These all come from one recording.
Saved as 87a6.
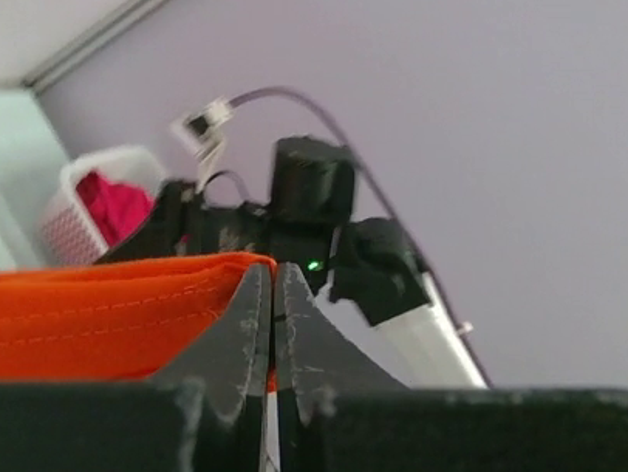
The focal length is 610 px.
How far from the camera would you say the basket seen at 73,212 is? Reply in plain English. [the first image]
From where the picture was taken, the basket seen at 73,212 is about 73.2 cm away.
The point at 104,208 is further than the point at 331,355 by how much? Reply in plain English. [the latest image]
Measured from the camera, the point at 104,208 sits behind the point at 331,355 by 68.4 cm.
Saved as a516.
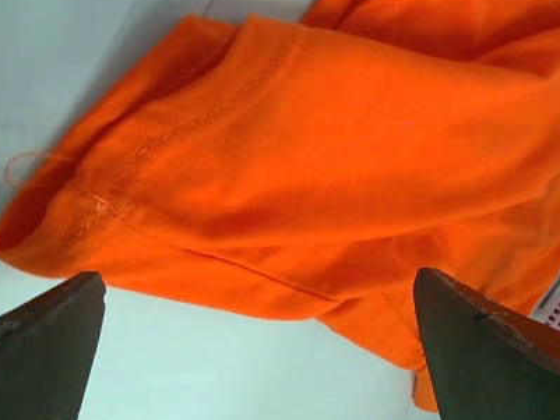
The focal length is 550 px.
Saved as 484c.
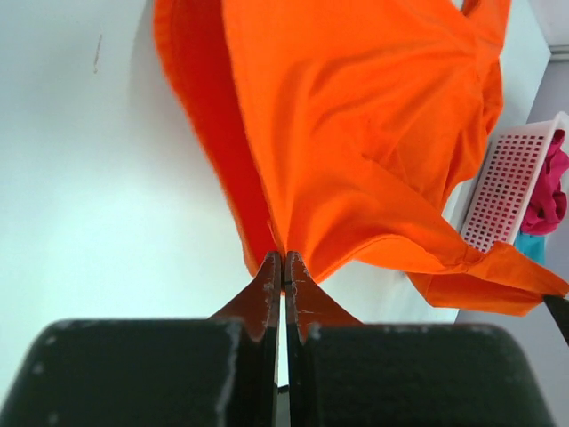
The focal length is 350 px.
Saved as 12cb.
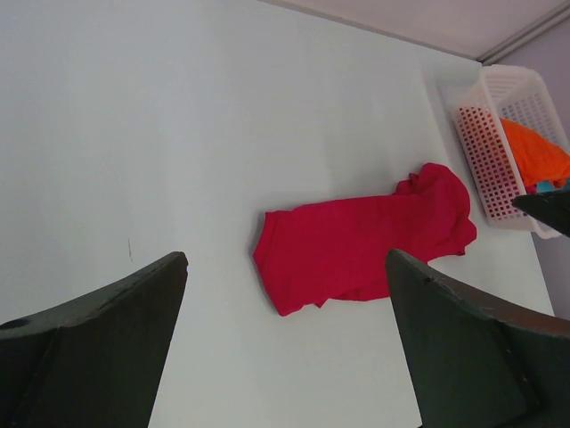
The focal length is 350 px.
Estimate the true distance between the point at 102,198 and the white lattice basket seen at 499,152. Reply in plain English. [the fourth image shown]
A string stretched from the point at 102,198 to the white lattice basket seen at 499,152 would measure 67.7 cm.
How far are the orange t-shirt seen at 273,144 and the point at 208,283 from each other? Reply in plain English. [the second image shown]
The orange t-shirt seen at 273,144 and the point at 208,283 sit about 6.0 cm from each other.
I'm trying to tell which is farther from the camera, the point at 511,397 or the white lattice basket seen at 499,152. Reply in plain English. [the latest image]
In terms of distance to the camera, between the point at 511,397 and the white lattice basket seen at 499,152 the larger belongs to the white lattice basket seen at 499,152.
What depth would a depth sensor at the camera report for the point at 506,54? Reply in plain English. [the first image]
The distance between the lens and the point at 506,54 is 83.0 cm.
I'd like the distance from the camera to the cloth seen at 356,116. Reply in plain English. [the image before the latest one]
Seen from the camera, the cloth seen at 356,116 lies at a depth of 40.7 cm.
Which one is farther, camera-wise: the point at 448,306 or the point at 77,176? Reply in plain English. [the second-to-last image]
Out of the point at 448,306 and the point at 77,176, the one further from the camera is the point at 448,306.
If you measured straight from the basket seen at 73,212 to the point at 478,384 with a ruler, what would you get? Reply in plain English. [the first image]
The distance of the basket seen at 73,212 from the point at 478,384 is about 50.5 cm.
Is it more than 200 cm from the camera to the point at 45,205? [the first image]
no
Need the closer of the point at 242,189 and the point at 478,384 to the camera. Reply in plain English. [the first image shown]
Comparing how far the point at 242,189 and the point at 478,384 are from the camera, the nearer is the point at 478,384.
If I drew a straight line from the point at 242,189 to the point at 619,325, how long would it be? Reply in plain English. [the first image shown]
The distance from the point at 242,189 to the point at 619,325 is 59.1 cm.
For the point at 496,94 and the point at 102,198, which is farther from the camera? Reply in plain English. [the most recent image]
Of the pair the point at 496,94 and the point at 102,198, the one farther out is the point at 496,94.
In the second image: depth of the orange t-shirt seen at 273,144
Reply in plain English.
Relative to the camera, the orange t-shirt seen at 273,144 sits at a depth of 17.2 cm.
